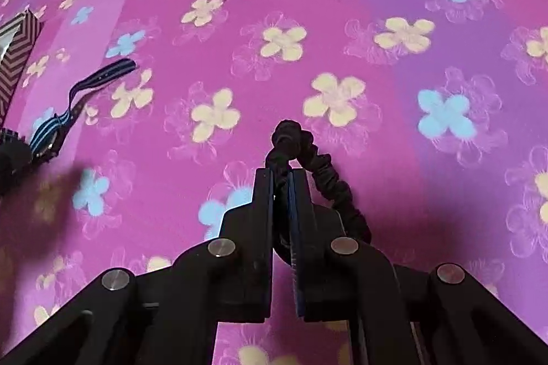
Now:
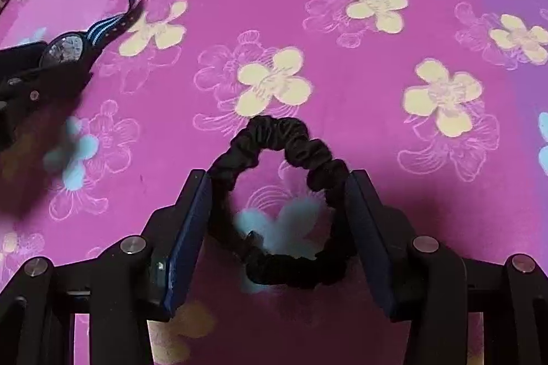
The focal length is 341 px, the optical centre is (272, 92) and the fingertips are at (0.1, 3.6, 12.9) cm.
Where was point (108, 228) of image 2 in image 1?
[124, 234]
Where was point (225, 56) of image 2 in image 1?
[182, 105]
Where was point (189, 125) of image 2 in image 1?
[165, 156]
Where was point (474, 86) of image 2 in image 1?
[358, 85]
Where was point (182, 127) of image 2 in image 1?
[160, 158]
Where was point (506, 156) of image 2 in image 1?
[388, 131]
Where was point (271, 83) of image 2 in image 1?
[213, 117]
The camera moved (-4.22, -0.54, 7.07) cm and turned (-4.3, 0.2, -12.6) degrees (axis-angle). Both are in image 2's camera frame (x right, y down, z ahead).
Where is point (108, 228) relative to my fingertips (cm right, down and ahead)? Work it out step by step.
Match in image 1: (124, 234)
Lens distortion: significant, but it mostly cancels in the depth
Without the rotation = (124, 234) rotated by (4.3, -0.2, 12.6) degrees = (102, 171)
Disparity in y = 171 - 228 = -57 px
Pixels from centre = 171 - 92 = 79 px
Depth = (focal length · move down - pixels from centre · move ahead) / disparity = (341 · (-0.54) - 79 · 7.07) / (-57) = (-184.14 - 558.53) / (-57) = -742.67 / (-57) = 13.0 cm
Right of the camera ≈ -7.3 cm
Down from the camera ≈ 6.0 cm
From the fingertips = (right, down, depth) - fingertips = (-7.3, 6.0, 13.0) - (0.1, 3.6, 12.9) = (-7.4, 2.4, 0.1) cm
Between the fingers? no
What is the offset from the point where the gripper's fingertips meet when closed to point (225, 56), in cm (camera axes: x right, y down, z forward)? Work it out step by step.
Match in image 1: (182, 105)
Lens distortion: too large to triangulate
Estimated depth ≈ 17.7 cm
Right of the camera = (x - centre x) · depth / focal length = (225 - 272) · 17.7 / 341 = -2.4 cm
Down from the camera = (y - centre y) · depth / focal length = (56 - 92) · 17.7 / 341 = -1.9 cm
From the fingertips = (right, down, depth) - fingertips = (-2.4, -1.9, 17.7) - (0.1, 3.6, 12.9) = (-2.5, -5.5, 4.8) cm
Between the fingers? no
